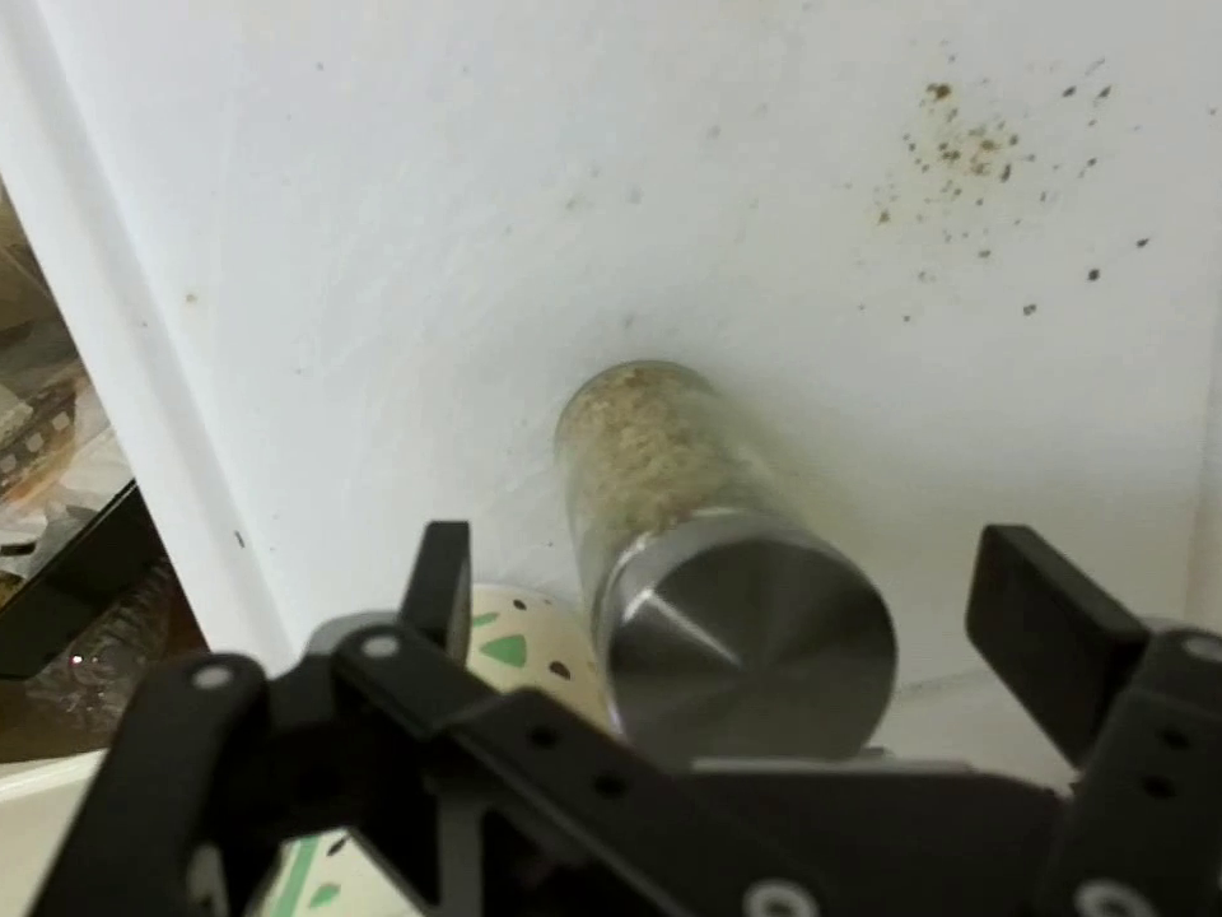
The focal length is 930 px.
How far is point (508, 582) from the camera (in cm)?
24.5
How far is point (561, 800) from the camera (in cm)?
8.3
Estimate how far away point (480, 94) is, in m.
0.19
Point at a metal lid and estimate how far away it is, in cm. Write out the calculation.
Pixel: (746, 641)
Edge pixels: (600, 646), (891, 628)
Size in the image = sqrt((891 - 600)^2 + (646 - 628)^2) = 292 px
Actual size: about 4.4 cm
Depth = focal length * actual size / size in the image = 930 * 4.4 / 292 = 14.0 cm
